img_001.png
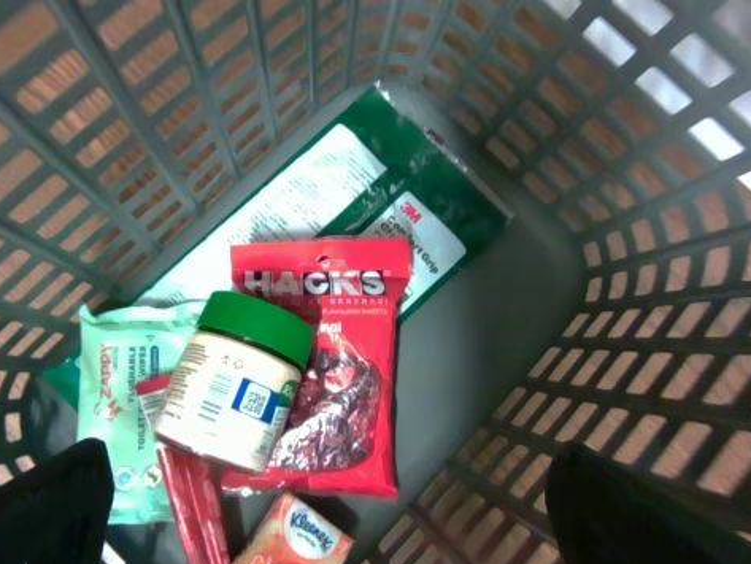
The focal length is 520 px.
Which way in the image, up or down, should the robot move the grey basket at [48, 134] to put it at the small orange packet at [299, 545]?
down
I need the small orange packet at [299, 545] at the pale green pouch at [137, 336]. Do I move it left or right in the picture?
left
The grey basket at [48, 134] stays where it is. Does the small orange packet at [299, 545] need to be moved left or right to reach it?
left
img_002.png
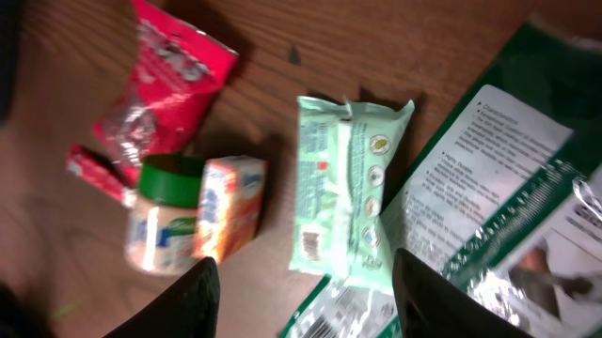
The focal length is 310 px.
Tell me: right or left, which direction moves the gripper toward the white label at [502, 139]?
right
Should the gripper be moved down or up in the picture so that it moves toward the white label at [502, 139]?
up
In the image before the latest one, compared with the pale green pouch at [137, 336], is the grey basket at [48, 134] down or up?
up
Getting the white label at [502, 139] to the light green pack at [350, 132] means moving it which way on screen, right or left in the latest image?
left
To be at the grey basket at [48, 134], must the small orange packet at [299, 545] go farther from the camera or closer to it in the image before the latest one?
closer
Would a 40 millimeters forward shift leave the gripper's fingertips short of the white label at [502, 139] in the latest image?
yes
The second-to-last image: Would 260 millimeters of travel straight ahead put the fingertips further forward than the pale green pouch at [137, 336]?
yes
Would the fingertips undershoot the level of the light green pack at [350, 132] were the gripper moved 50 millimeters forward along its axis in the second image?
yes
